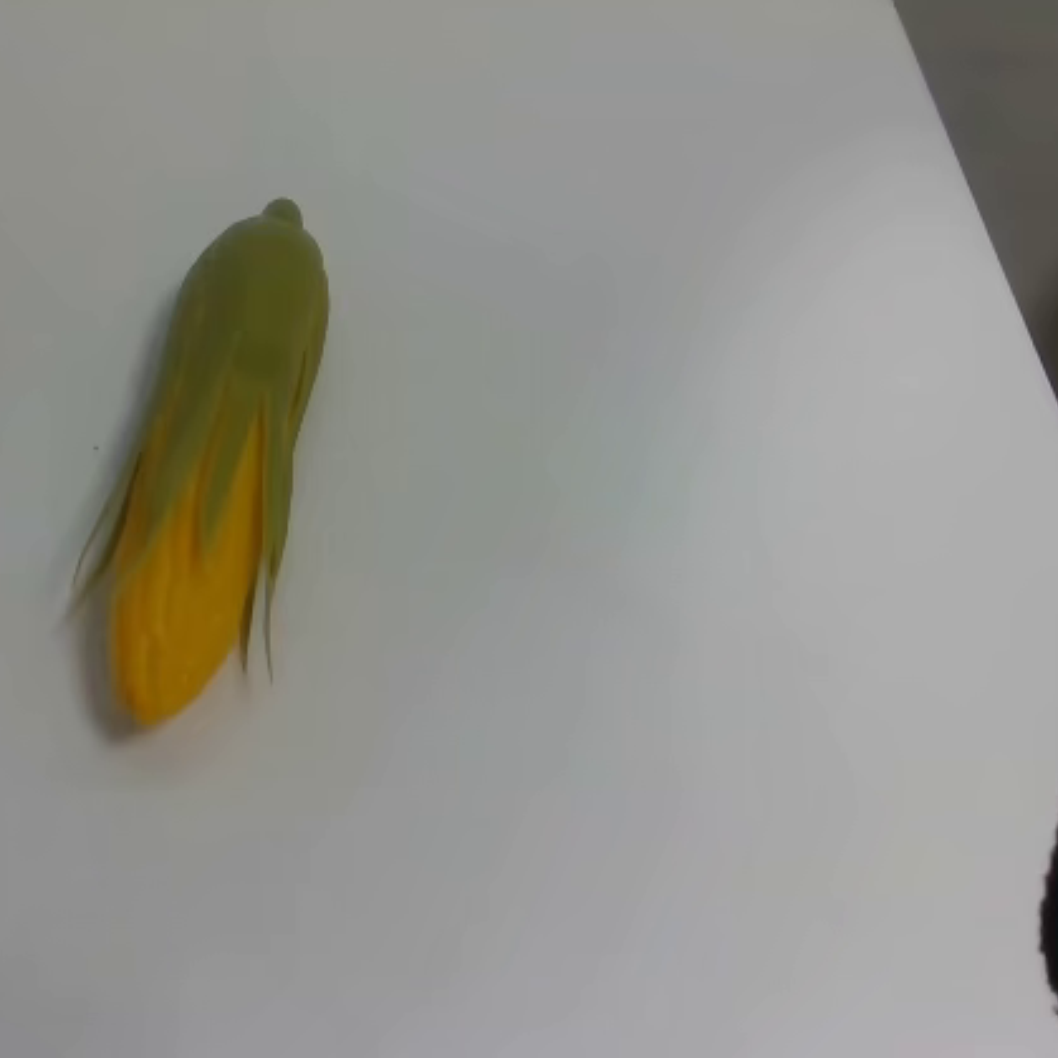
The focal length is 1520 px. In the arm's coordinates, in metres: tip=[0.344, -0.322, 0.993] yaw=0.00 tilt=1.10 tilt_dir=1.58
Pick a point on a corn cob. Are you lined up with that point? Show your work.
Corn cob: pixel (213, 481)
Where the gripper would land, going straight down: below the picture
Offset right in the picture ≈ -0.058 m
Offset up in the picture ≈ 0.213 m
Picture right, in the arm's axes = (cos(yaw), sin(yaw)) = (cos(0.00), sin(0.00)) = (1.000, 0.000)
Picture up, in the arm's axes = (-sin(yaw), cos(yaw)) = (0.000, 1.000)
Move = offset right × picture right + offset up × picture up = -0.058 × (1.000, 0.000) + 0.213 × (0.000, 1.000) = (-0.058, 0.213) m
Goal = tip + move = (0.344, -0.322) + (-0.058, 0.213) = (0.286, -0.109) m
Length of the move = √((-0.058)² + 0.213²) = 0.221 m
Lined up (within 0.02 m)? 0.221 ≥ 0.02, so no
